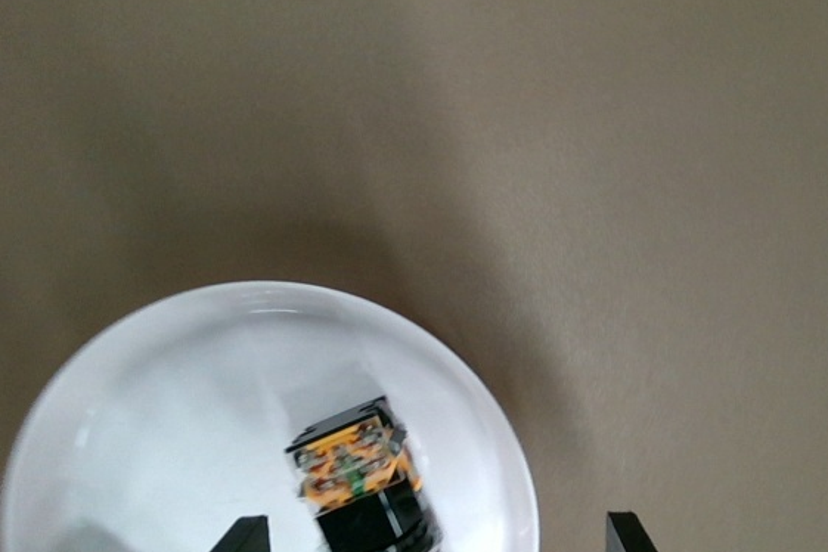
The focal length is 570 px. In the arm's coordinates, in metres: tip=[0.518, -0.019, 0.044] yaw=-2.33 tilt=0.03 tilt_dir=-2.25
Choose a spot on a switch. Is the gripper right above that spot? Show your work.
Switch: at (368, 502)
Going straight down, the gripper lands at: (441, 461)
Error right in the picture: about -0.023 m
Error up in the picture: about -0.004 m
Picture right, in the arm's axes = (cos(yaw), sin(yaw)) = (cos(-2.33), sin(-2.33)) = (-0.688, -0.725)
Picture up, in the arm's axes = (-sin(yaw), cos(yaw)) = (0.725, -0.688)
Move = error right * picture right + error up * picture up = -0.023 * (-0.688, -0.725) + (-0.004) * (0.725, -0.688) = (0.013, 0.019) m
Goal = tip + move = (0.518, -0.019) + (0.013, 0.019) = (0.531, 0.000) m
Length of the move = sqrt(0.013^2 + 0.019^2) = 0.023 m
Lined up (within 0.02 m)? 0.023 >= 0.02, so no
